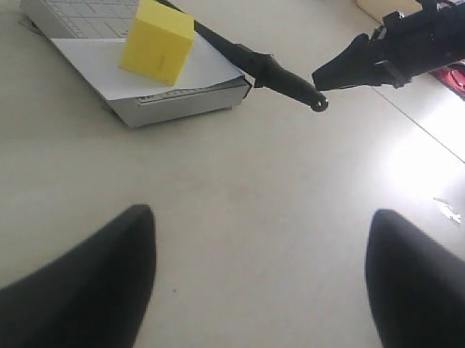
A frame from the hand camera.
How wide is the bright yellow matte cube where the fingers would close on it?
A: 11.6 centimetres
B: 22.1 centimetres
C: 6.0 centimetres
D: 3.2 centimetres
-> C
